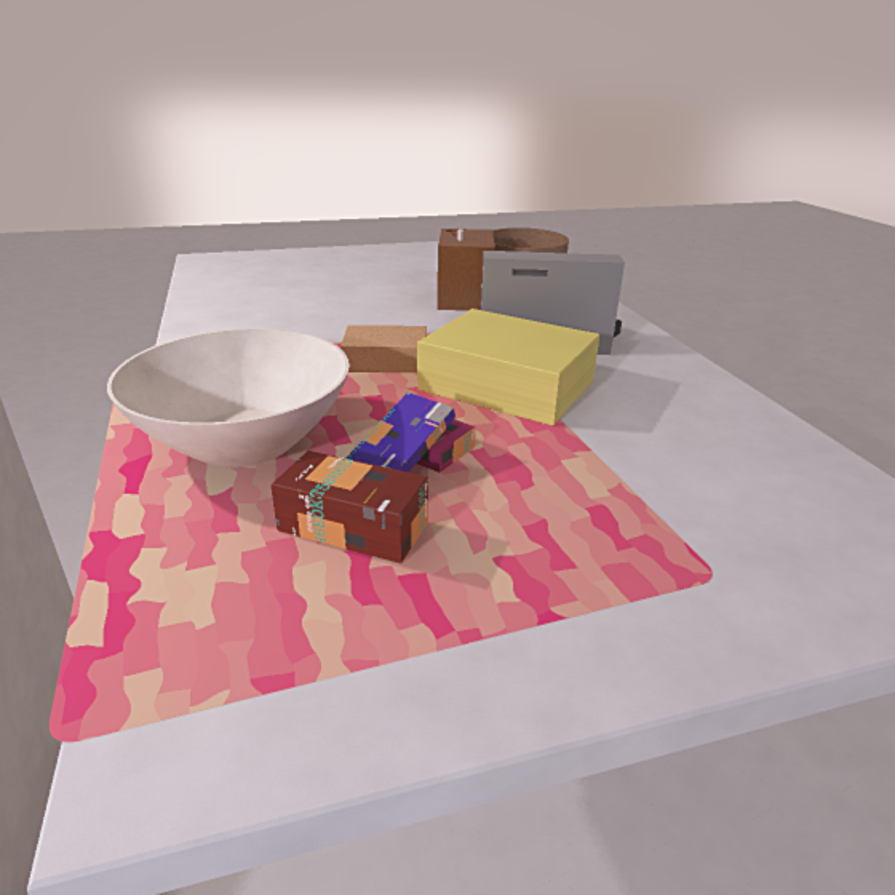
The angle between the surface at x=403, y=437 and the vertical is 71°.
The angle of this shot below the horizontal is 31°.
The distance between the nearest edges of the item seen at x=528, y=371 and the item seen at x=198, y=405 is 8.3 centimetres.
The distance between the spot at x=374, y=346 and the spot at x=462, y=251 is 21.3 centimetres.
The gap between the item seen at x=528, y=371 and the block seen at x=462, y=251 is 13.5 centimetres.
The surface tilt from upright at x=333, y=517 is 0°.
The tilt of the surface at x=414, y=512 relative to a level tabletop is 89°.
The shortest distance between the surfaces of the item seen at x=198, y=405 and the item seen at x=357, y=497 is 2.3 centimetres.
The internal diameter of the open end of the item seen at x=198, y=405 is 17.0 centimetres.
